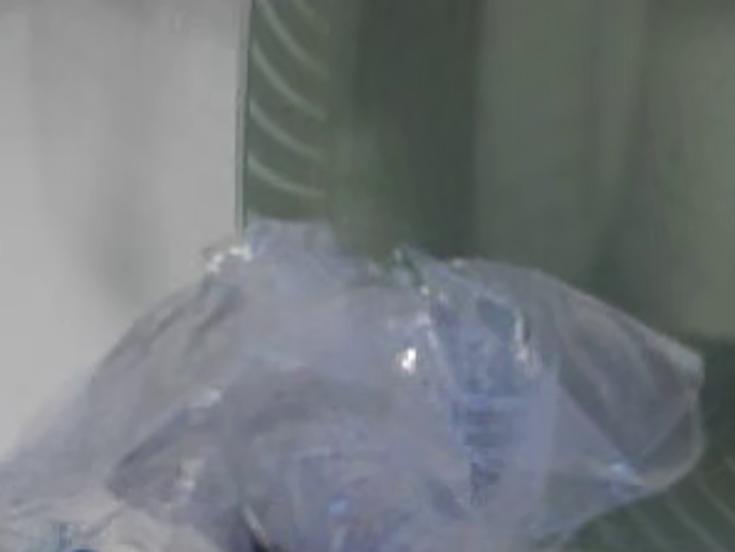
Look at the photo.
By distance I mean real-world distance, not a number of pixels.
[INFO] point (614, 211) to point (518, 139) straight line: 1.3 inches.
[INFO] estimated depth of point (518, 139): 12.9 inches.
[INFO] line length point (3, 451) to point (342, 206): 4.5 inches.
